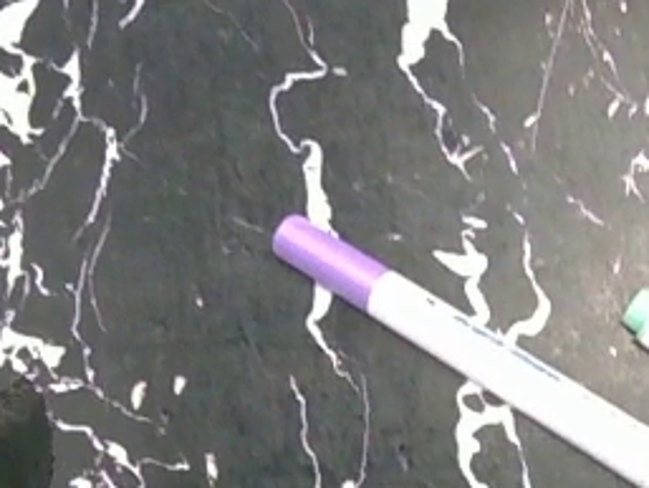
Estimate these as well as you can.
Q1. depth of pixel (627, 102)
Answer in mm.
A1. About 280 millimetres

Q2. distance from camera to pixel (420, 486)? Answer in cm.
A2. About 27.2 centimetres

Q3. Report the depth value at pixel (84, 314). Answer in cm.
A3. About 30.2 centimetres

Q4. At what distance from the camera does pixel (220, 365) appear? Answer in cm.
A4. About 29.0 centimetres

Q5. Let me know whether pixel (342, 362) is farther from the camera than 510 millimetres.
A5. Nope

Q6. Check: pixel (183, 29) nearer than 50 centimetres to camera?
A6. Yep

